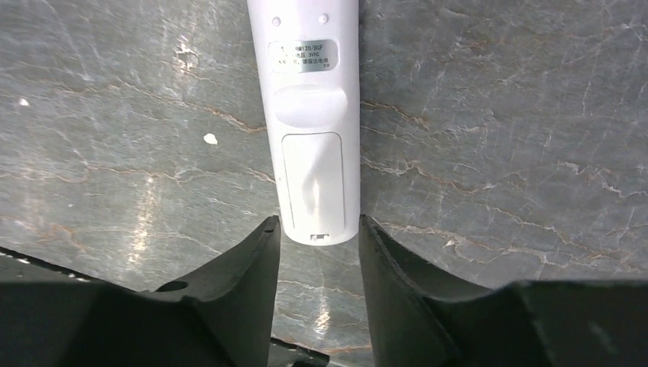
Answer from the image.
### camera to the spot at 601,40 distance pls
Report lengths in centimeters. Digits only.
14.5

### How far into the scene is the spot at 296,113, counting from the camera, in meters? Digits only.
0.146

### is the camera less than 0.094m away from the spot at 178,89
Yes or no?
no

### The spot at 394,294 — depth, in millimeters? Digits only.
72

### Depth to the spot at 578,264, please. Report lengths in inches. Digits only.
8.5

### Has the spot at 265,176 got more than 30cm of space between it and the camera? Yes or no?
no

